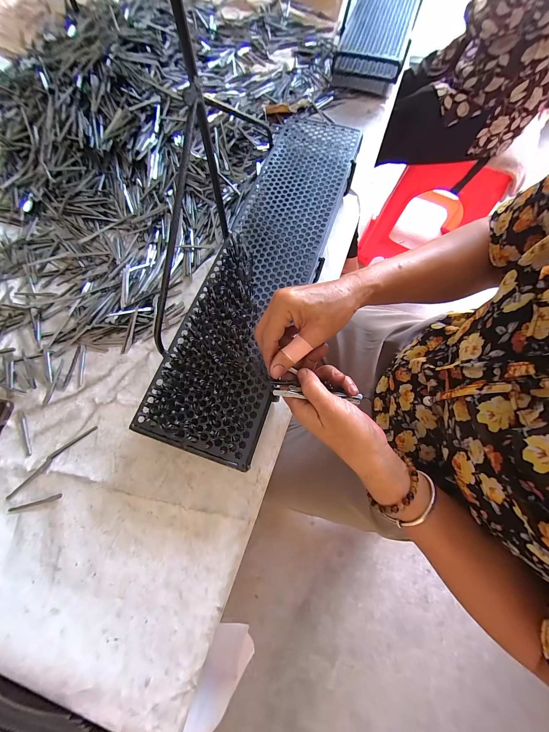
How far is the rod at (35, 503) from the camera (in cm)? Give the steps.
Endpoints: (7, 512), (62, 496)
Actual size ≈ 7.3 cm
Size in pixels = √((62 - 7)² + (512 - 496)²) = 57 px
Focal length ≈ 260 px
Depth = focal length × actual size / size in pixels = 260 × 7.3 / 57 = 33.3 cm
